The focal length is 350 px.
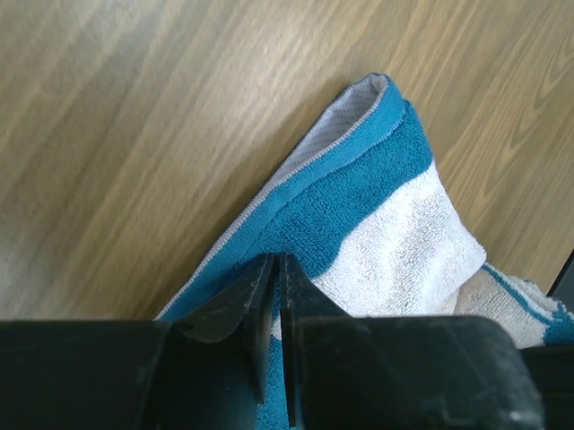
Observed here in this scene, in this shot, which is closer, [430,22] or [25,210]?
[25,210]

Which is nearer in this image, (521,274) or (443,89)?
(443,89)

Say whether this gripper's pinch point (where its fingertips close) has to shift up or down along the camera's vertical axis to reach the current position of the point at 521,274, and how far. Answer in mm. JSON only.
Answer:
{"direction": "down", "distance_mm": 30}

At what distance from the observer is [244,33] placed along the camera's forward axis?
0.119 metres

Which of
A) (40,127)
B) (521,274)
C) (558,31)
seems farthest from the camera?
(521,274)

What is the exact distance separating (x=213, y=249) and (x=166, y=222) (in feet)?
0.065

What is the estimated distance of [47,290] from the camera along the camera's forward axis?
0.112 metres

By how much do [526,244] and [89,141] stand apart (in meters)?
0.312

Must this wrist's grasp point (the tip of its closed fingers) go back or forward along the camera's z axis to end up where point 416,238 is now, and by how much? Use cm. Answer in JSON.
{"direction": "forward", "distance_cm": 2.9}

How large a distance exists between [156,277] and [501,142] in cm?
21.7

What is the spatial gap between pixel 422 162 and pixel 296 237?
0.240 feet

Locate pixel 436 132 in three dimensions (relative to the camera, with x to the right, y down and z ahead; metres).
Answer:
(0.078, -0.047, 0.186)

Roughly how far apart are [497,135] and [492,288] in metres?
0.095

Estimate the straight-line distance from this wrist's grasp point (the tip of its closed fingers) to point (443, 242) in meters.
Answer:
0.097

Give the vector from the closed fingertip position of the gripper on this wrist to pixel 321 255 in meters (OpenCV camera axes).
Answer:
(0.019, -0.001, -0.002)

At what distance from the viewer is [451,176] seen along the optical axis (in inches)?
8.01

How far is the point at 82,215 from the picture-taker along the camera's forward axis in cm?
11.1

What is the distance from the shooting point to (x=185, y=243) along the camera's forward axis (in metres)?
0.132

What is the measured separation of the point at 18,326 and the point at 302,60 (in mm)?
127

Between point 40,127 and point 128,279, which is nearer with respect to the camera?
point 40,127

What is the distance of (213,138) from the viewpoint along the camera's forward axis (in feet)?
0.410

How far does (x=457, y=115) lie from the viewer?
0.191m

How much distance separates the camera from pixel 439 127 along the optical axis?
186mm

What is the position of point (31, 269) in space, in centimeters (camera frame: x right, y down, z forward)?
(-8.0, 1.5, 10.8)

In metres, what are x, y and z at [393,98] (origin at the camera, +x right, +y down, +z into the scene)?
(0.043, -0.050, 0.143)

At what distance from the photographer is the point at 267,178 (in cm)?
14.1

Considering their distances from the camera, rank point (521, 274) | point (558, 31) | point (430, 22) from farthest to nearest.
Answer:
point (521, 274) → point (558, 31) → point (430, 22)
